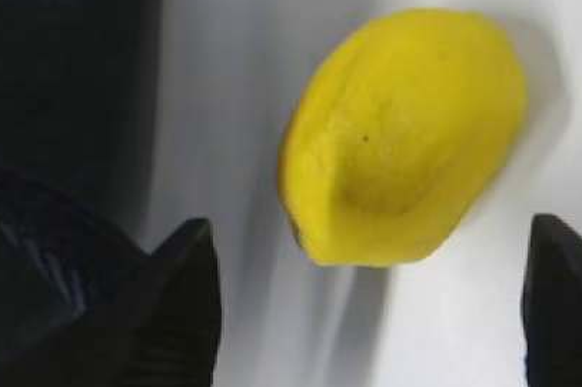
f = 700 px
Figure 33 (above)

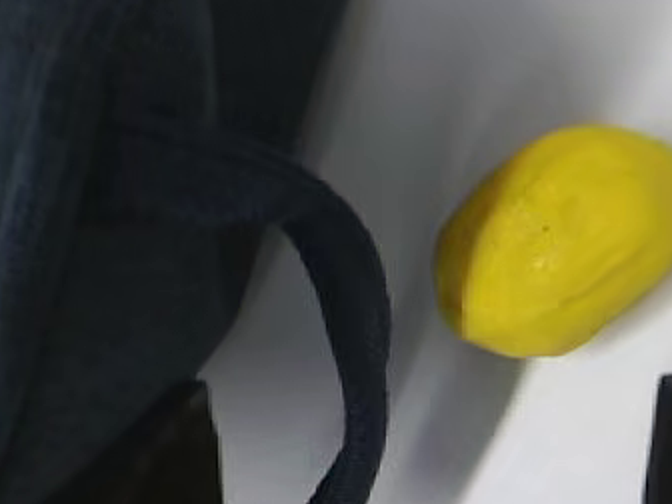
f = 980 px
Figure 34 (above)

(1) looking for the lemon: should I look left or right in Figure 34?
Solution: Right.
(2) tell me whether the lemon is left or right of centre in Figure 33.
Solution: Right.
